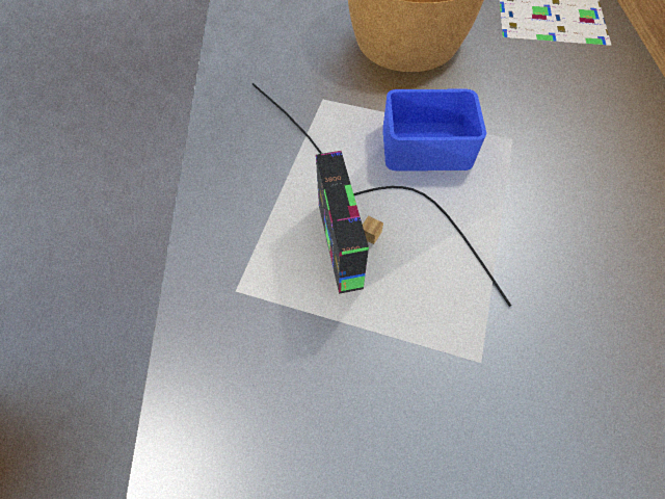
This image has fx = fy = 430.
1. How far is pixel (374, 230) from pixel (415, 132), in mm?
225
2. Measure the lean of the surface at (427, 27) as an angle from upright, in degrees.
4
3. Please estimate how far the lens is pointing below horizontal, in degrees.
61
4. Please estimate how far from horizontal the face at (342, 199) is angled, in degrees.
0
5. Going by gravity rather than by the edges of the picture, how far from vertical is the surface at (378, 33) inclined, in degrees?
8
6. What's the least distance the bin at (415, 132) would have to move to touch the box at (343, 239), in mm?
103
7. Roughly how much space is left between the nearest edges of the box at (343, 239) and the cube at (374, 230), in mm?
14
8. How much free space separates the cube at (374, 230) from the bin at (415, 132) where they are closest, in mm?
113
